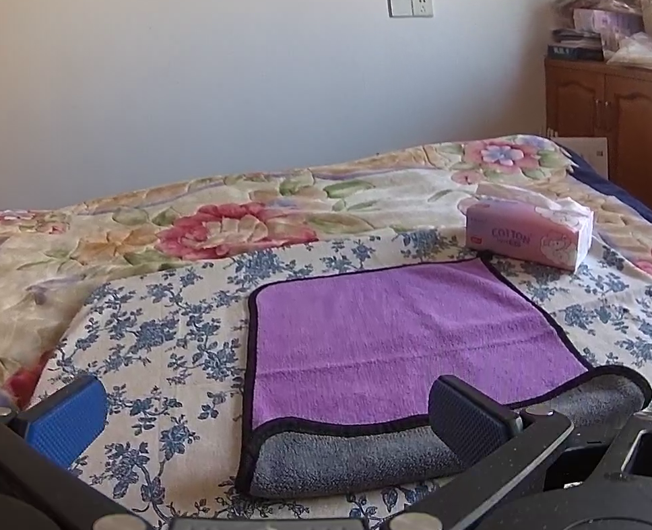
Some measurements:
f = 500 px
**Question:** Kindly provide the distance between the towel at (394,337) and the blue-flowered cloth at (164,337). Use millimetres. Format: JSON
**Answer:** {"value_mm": 235}

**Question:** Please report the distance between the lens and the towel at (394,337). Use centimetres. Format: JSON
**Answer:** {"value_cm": 46.7}

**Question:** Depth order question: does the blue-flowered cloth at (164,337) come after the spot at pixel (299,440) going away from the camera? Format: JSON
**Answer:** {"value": true}

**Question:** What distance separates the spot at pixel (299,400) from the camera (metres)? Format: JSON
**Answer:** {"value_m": 0.391}

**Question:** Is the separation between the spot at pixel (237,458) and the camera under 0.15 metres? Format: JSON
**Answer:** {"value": false}

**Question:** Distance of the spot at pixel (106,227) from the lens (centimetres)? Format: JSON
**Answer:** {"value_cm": 90.7}

